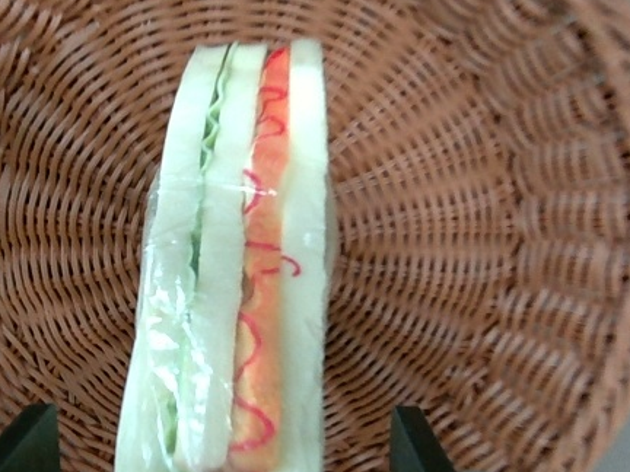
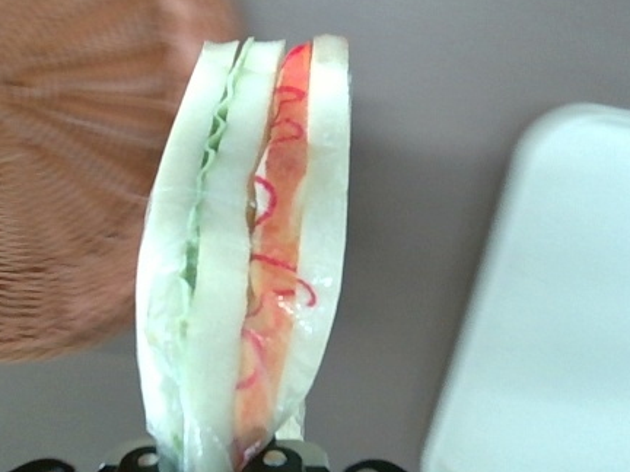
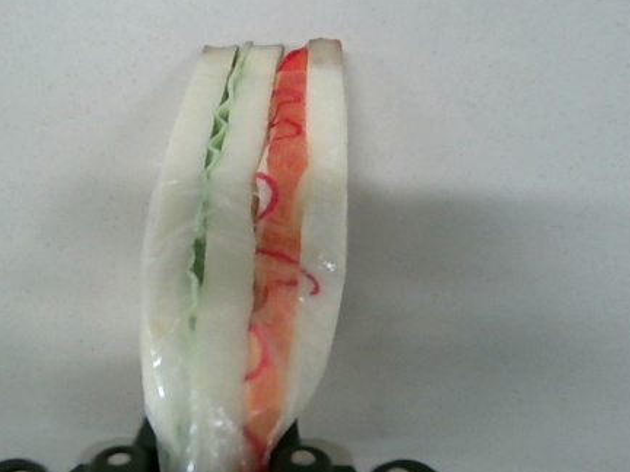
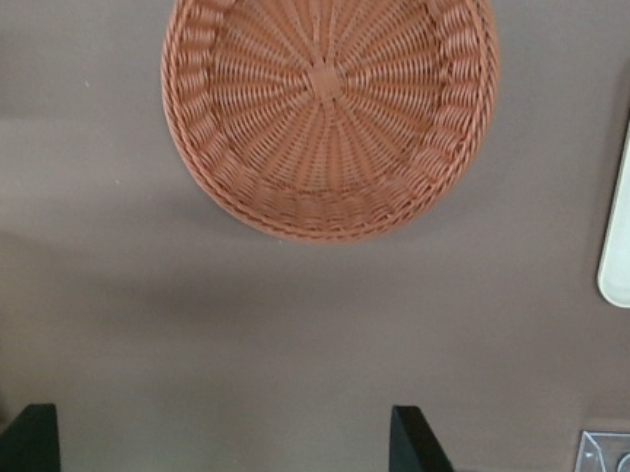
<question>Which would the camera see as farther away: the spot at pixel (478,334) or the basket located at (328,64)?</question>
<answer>the spot at pixel (478,334)</answer>
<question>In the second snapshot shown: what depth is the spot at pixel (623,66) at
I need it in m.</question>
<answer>0.307 metres</answer>
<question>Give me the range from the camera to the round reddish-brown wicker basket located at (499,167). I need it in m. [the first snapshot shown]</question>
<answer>0.229 metres</answer>
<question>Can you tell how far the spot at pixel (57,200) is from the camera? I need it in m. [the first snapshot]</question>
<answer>0.224 metres</answer>
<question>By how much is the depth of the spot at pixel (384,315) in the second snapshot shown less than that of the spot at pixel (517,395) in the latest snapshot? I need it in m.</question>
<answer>0.304 metres</answer>
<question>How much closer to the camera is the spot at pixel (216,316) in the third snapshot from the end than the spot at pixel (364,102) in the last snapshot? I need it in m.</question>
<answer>0.419 metres</answer>
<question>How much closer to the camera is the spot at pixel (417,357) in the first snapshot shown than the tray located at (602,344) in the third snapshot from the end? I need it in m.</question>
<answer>0.109 metres</answer>
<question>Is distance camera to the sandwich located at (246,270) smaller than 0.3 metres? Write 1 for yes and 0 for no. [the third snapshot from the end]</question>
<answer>1</answer>
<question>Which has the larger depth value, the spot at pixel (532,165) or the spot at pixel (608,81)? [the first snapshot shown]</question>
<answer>the spot at pixel (532,165)</answer>
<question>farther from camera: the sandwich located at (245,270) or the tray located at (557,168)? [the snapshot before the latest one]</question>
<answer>the tray</answer>
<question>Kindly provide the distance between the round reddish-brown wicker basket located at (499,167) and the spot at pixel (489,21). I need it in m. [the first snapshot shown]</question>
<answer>0.058 metres</answer>
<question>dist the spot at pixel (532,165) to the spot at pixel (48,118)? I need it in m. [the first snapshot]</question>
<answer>0.190 metres</answer>
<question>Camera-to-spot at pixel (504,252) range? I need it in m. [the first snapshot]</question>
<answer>0.237 metres</answer>
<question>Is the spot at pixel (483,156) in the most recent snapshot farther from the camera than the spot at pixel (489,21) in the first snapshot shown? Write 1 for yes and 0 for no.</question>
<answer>1</answer>
